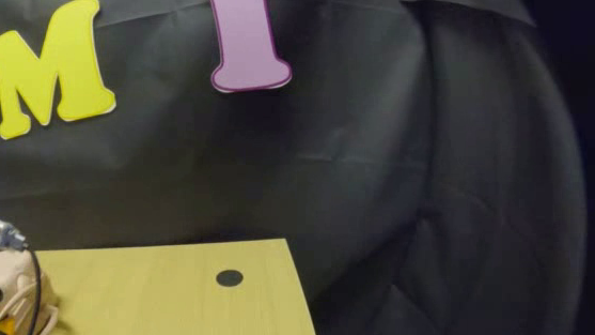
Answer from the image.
What's the distance to the point at (323,158) from the camera position? A rough figure will do.
0.78 m.
What's the distance to the point at (235,0) from the camera position? A rough figure will do.
0.65 m.
What's the distance to the point at (337,326) from the camera position? A rough figure will do.
0.94 m.
What's the distance to the point at (169,216) from the camera position? A rough figure will do.
0.75 m.
What's the distance to the point at (339,116) from the camera position? A rough figure will do.
0.77 m.
What's the distance to the point at (353,174) from the camera position? A rough figure will do.
0.81 m.
What's the distance to the point at (279,174) from the camera position? A rough figure will do.
It's 0.77 m away.
